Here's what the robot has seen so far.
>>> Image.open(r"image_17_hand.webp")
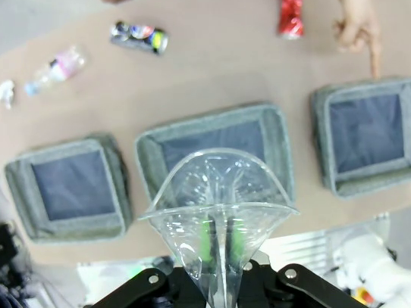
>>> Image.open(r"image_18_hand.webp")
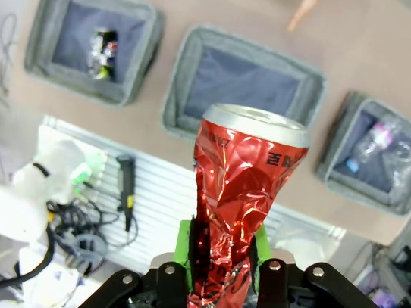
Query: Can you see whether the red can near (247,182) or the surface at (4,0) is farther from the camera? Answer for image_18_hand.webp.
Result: The surface at (4,0).
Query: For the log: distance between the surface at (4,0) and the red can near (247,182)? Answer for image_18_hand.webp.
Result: 216.5 centimetres.
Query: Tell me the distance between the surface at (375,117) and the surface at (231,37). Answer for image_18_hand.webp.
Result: 37.6 centimetres.
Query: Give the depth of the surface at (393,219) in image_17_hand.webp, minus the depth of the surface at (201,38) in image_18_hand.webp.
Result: 99.1 centimetres.
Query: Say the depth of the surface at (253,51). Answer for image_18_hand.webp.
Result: 54.4 centimetres.
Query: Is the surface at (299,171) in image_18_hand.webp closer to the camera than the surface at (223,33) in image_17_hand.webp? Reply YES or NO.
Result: NO.
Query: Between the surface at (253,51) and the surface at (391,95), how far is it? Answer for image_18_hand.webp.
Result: 35.4 centimetres.
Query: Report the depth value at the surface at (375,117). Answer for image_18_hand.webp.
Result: 56.2 centimetres.
